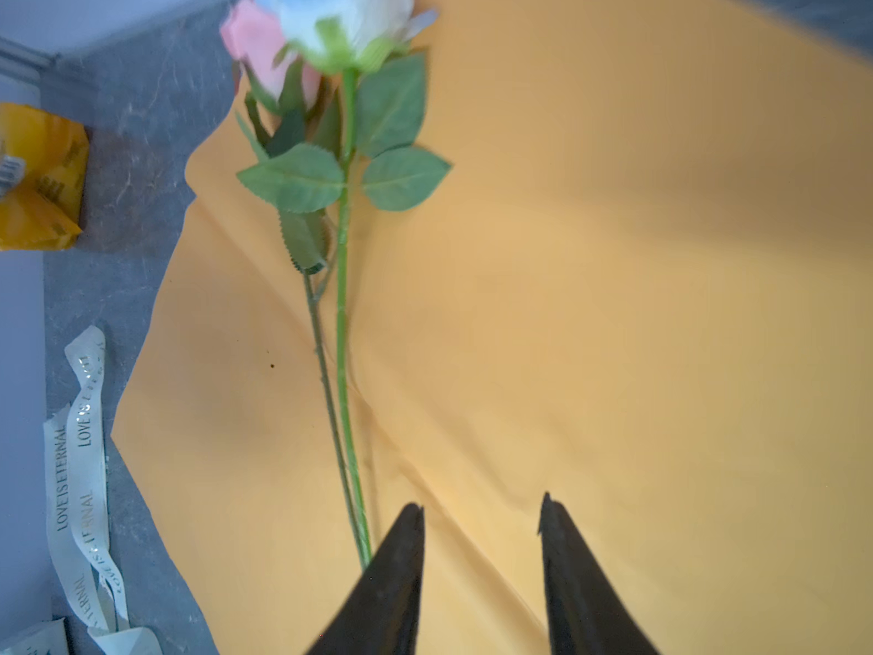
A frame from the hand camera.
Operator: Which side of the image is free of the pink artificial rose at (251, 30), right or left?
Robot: right
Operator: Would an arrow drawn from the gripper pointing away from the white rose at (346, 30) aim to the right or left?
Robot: right
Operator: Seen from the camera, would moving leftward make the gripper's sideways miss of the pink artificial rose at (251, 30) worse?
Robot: no
